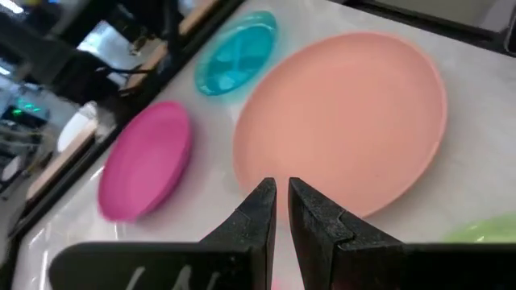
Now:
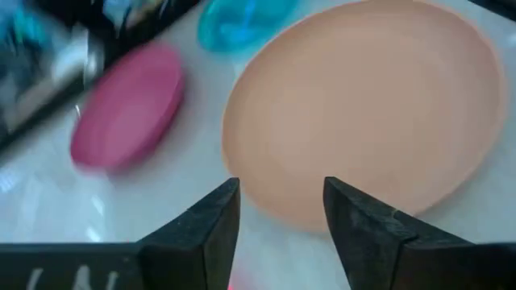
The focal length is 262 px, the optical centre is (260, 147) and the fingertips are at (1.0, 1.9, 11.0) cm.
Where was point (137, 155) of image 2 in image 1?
[162, 200]
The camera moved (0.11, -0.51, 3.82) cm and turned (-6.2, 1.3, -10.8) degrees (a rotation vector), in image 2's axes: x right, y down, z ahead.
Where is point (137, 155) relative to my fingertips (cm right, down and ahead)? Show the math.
In image 1: (162, 200)
Lens distortion: small
With the camera's turn undone = (162, 200) rotated by (6.2, -1.3, 10.8) degrees = (151, 152)
Parallax in x = 151 − 137 = 14 px
Pixels from centre = 151 − 260 = -109 px
Depth = (focal length × move right − pixels from centre × move ahead) ÷ parallax = (262 × 0.11 − (-109) × 3.82) ÷ 14 = (28.82 − (-416.38)) ÷ 14 = 445.2 ÷ 14 = 31.8 cm
Right of the camera = (x − centre x) × depth ÷ focal length = (137 − 260) × 31.8 ÷ 262 = -14.9 cm
Down from the camera = (y − centre y) × depth ÷ focal length = (155 − 147) × 31.8 ÷ 262 = 1.0 cm
From the fingertips = (right, down, depth) − fingertips = (-14.9, 1.0, 31.8) − (1.0, 1.9, 11.0) = (-15.9, -0.9, 20.8) cm
Would the fingertips close on that exact spot? no
